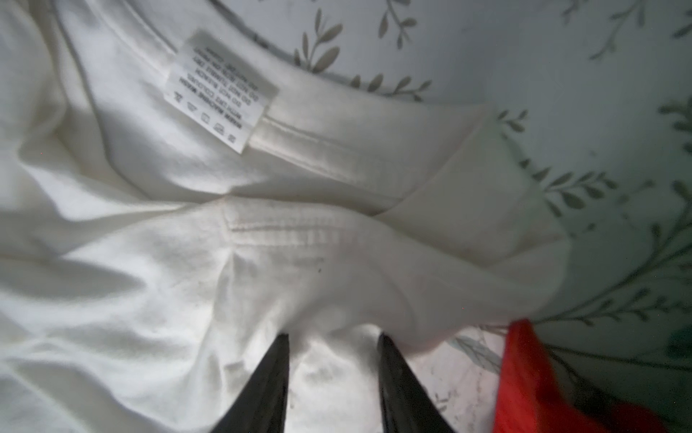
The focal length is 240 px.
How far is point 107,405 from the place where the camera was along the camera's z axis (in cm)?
10.7

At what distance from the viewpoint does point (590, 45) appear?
6.9cm

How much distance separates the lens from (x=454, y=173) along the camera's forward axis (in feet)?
0.271

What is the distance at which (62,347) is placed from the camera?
97 mm

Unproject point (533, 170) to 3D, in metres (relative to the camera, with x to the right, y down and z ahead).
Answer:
(0.066, -0.012, 0.079)

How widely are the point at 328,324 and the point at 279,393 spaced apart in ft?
0.080

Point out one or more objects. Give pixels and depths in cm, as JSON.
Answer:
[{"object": "red t-shirt", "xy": [532, 383], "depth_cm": 7.6}, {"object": "off-white t-shirt", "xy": [262, 244], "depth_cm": 8.6}]

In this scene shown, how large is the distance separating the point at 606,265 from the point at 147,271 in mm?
161

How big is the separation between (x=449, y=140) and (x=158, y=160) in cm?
10.6

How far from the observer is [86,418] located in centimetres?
10.7

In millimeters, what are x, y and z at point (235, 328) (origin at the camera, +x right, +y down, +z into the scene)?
(-36, 41, 89)

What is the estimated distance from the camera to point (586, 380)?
0.094m

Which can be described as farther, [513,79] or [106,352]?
[106,352]

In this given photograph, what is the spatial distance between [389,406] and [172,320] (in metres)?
0.084

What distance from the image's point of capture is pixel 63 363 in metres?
0.102

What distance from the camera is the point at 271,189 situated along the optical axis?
0.092 meters

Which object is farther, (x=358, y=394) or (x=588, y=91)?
(x=358, y=394)
